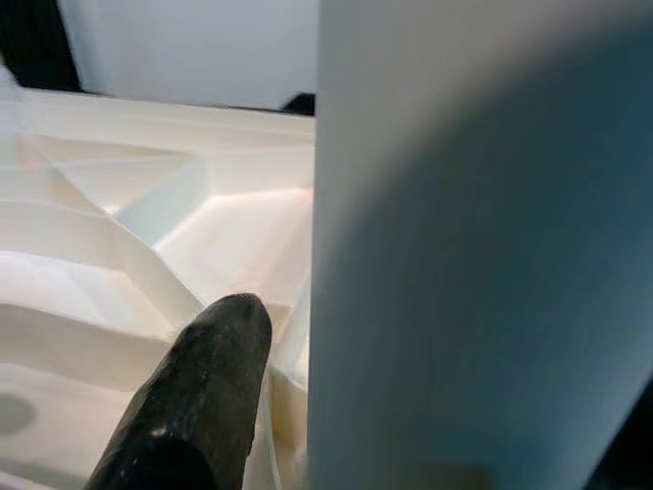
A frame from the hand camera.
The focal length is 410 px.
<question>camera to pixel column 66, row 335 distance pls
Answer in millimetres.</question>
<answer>Its depth is about 106 millimetres.</answer>
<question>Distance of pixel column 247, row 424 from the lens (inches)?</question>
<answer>2.7 inches from the camera.</answer>
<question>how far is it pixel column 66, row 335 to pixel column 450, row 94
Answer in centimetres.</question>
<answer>About 11.0 centimetres.</answer>
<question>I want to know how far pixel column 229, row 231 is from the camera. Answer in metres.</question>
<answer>I'd say 0.167 metres.</answer>
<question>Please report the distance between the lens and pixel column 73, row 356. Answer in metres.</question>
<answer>Roughly 0.106 metres from the viewpoint.</answer>
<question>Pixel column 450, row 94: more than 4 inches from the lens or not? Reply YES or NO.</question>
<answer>NO</answer>
